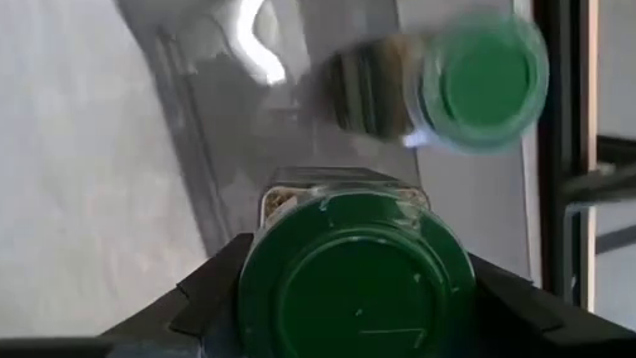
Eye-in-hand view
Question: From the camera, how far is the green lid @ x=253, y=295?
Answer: 0.075 m

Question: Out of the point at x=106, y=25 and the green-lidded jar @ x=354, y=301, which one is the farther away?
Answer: The point at x=106, y=25

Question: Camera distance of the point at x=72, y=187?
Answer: 0.211 m

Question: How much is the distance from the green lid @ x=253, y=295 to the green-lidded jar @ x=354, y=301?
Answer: 0.019 m

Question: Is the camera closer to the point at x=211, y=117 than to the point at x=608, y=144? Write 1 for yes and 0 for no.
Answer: 1

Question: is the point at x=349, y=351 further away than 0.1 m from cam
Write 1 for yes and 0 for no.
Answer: 0

